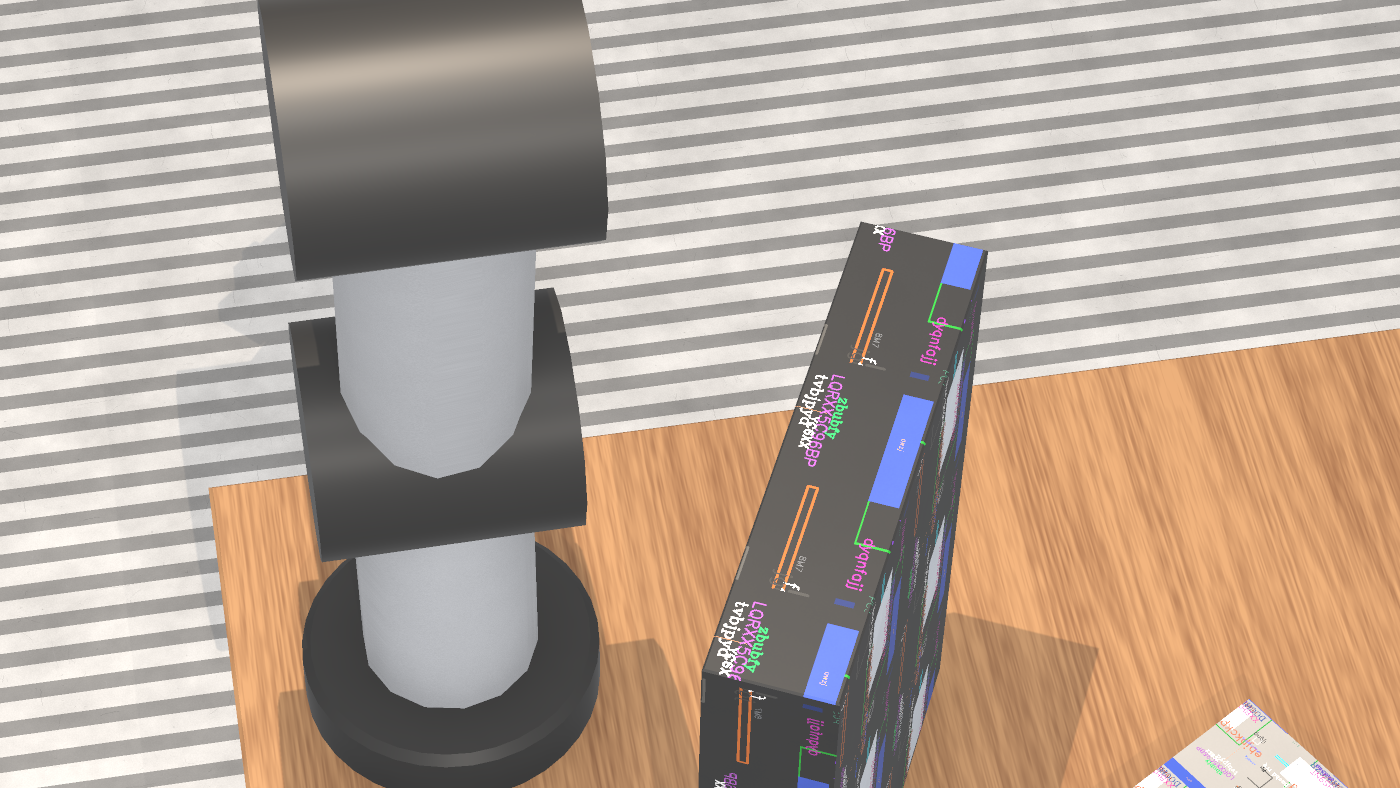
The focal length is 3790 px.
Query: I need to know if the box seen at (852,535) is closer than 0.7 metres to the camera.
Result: no
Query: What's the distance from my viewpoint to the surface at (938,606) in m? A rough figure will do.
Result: 1.6
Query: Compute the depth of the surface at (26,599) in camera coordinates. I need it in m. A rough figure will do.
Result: 2.6
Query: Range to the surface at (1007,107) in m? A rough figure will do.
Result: 2.9
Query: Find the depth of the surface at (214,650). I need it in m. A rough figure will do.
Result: 2.6
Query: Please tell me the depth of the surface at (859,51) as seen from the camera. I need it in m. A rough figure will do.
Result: 3.0
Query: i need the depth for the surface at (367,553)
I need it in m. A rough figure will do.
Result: 1.6
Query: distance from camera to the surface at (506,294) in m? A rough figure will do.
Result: 1.4
